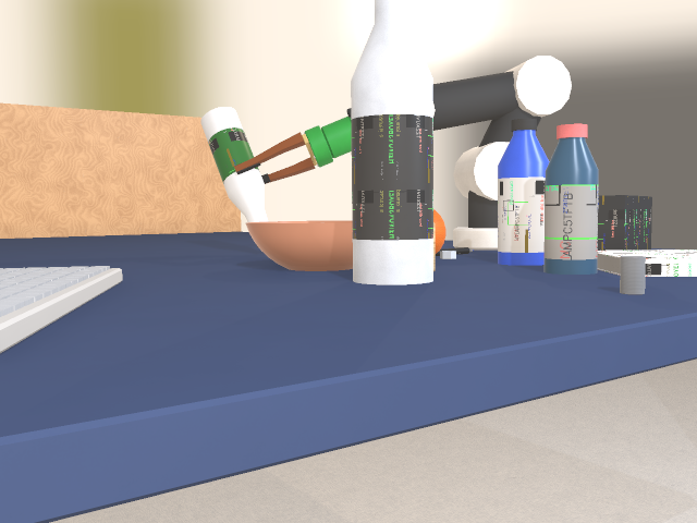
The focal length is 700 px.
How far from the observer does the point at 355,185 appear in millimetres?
636

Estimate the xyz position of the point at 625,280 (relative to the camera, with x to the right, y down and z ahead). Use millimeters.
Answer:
(212, 15, 534)

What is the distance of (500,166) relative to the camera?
2.716ft

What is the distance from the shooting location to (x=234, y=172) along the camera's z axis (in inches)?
42.15

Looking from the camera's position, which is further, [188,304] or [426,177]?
[426,177]

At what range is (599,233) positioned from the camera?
2.735ft

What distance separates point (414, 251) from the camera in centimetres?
62.2

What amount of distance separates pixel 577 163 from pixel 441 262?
0.796ft

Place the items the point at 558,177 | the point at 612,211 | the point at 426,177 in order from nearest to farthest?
the point at 426,177 → the point at 558,177 → the point at 612,211

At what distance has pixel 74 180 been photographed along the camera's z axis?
201.3cm

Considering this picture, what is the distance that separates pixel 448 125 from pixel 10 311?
84.7 cm

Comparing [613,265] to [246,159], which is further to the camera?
[246,159]

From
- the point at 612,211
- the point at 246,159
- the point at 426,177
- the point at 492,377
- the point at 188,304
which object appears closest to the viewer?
the point at 492,377

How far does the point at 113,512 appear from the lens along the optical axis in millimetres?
1864

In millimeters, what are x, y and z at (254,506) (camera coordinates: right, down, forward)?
(-256, 665, 1895)

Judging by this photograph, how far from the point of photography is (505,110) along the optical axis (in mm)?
1128

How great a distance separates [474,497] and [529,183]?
1.360m

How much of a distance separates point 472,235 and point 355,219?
0.523 m

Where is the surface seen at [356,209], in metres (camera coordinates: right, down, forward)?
(0.007, -0.047, 0.636)

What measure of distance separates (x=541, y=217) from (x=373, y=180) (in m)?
0.282

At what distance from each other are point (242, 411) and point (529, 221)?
0.617 meters

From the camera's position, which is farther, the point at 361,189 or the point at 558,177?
the point at 558,177

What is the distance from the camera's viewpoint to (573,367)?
14.44 inches
